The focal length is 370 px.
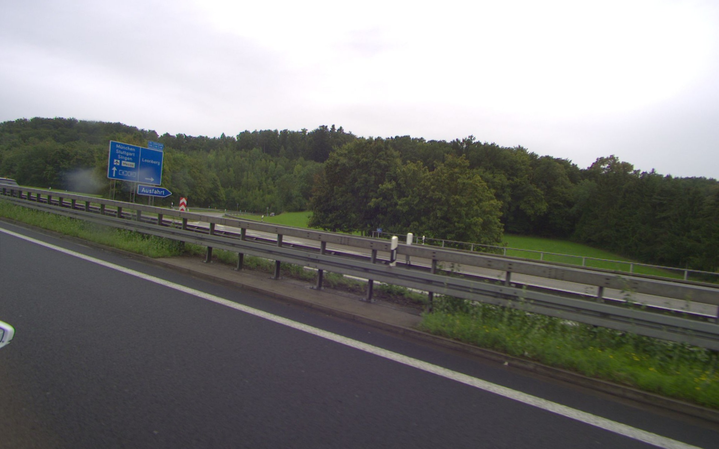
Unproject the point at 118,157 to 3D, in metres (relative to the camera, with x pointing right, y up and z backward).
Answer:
(-27.80, 8.48, -42.36)

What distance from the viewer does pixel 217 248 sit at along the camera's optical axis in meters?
9.68

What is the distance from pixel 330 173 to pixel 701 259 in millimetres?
69292

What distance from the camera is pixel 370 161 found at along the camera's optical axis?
3159 cm

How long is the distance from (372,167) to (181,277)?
2436 cm

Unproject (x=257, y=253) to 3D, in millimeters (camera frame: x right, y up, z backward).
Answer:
(-2494, -429, -8893)

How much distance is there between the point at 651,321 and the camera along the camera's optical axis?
16.2 feet

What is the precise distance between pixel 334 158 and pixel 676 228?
74.9 metres

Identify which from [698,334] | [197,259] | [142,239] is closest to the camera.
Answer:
[698,334]

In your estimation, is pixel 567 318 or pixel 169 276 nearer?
pixel 567 318

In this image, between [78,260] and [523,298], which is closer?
[523,298]

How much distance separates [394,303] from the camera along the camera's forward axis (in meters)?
7.66

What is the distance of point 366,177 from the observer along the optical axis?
31.0m

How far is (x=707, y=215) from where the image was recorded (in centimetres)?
6797

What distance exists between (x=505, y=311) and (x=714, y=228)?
84043 millimetres

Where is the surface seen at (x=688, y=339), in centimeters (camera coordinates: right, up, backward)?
(421, -129, -474)

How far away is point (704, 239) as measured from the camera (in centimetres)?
6387

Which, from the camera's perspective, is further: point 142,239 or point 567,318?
point 142,239

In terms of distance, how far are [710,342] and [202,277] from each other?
931cm

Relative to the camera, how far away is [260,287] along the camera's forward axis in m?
7.91

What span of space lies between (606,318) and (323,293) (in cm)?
509

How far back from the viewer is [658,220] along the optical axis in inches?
3144

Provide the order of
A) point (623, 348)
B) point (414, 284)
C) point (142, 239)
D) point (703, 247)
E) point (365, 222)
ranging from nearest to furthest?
point (623, 348), point (414, 284), point (142, 239), point (365, 222), point (703, 247)
